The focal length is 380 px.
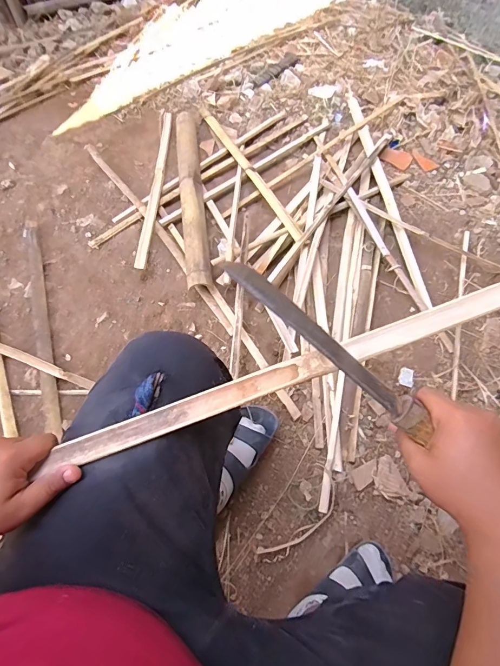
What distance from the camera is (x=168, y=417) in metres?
0.38

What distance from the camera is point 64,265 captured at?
1065mm

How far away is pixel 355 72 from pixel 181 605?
180.8cm

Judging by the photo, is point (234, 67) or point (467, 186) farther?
point (234, 67)

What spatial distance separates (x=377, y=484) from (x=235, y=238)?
2.289 ft

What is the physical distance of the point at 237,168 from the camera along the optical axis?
123.2cm

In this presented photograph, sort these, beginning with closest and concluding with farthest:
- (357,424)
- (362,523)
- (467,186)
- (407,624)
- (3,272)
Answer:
(407,624) < (362,523) < (357,424) < (3,272) < (467,186)

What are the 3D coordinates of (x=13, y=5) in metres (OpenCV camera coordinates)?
(-1.114, -1.547, 1.770)

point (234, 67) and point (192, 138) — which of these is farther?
point (234, 67)

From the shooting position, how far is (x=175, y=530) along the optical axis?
15.56 inches

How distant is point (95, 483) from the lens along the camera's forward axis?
1.222 feet

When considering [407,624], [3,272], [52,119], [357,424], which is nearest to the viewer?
[407,624]

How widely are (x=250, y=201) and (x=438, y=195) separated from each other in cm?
60.8

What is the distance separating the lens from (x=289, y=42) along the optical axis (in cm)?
164.3

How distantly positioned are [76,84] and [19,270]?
1.04 metres

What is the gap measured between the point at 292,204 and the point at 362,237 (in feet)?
0.76

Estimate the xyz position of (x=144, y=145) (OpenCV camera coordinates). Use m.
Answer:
(-0.389, -0.692, 1.387)

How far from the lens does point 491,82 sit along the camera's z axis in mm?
1439

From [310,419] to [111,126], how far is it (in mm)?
1360

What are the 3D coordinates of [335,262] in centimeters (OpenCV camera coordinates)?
(24.4, -20.1, 106.9)

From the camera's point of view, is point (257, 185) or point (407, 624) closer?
point (407, 624)

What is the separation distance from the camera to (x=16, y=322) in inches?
37.60

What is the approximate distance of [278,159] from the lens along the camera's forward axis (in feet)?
4.37
